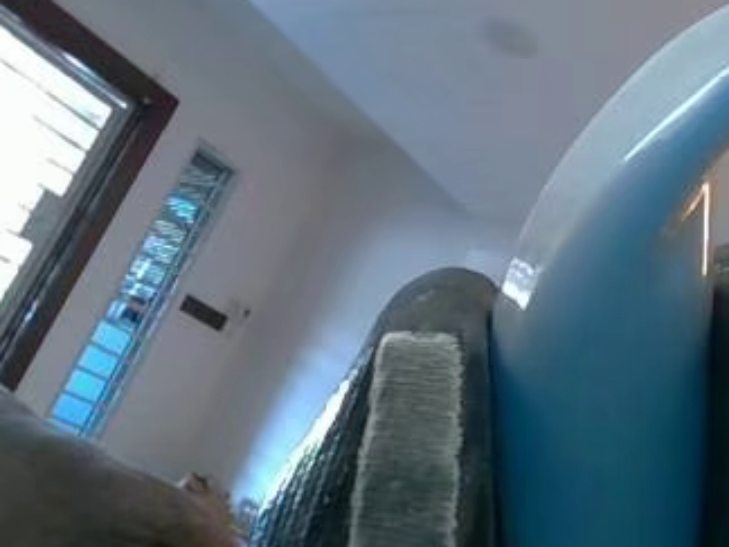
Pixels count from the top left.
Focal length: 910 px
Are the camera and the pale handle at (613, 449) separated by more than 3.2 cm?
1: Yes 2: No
1
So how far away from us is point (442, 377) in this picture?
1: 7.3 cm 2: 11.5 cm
1
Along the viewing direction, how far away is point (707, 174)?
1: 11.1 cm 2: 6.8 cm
2
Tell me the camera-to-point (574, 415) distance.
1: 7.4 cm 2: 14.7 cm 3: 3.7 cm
1
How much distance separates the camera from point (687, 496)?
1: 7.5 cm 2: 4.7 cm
1
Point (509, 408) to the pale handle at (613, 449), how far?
0.9 cm
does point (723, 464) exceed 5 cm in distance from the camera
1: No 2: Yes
2
